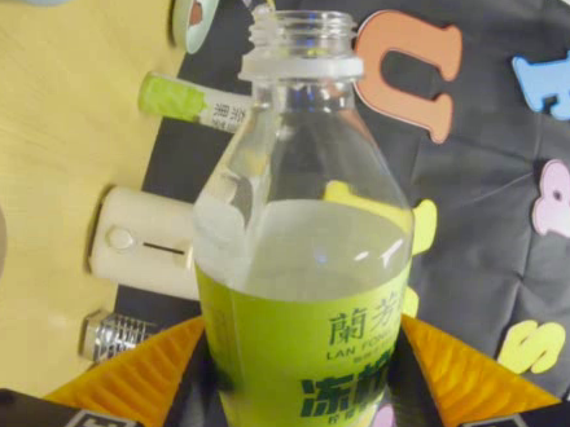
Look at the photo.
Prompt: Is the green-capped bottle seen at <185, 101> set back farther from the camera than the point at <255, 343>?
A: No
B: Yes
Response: B

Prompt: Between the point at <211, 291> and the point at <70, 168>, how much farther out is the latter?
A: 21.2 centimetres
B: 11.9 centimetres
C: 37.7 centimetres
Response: C

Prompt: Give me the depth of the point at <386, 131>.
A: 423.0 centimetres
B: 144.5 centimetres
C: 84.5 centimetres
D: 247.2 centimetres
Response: C

